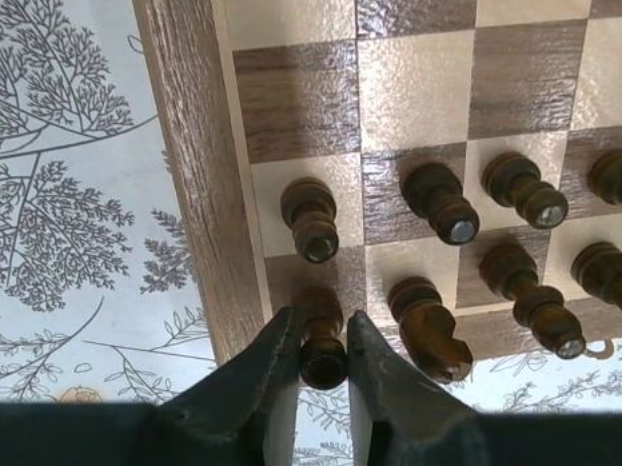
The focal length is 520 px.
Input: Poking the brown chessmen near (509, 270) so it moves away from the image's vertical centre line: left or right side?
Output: left
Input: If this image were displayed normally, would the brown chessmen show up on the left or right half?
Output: right
